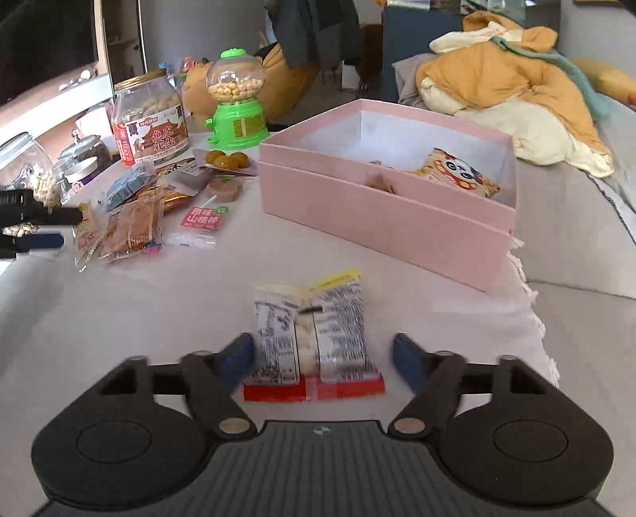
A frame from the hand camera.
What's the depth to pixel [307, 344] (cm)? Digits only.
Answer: 14.6
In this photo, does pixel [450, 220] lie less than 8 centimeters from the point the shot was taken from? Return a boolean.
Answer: False
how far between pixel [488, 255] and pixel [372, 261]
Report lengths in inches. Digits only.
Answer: 3.3
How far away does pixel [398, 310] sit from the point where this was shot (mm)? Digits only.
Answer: 181
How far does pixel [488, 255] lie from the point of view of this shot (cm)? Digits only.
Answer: 17.1
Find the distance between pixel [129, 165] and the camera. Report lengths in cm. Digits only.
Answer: 36.5
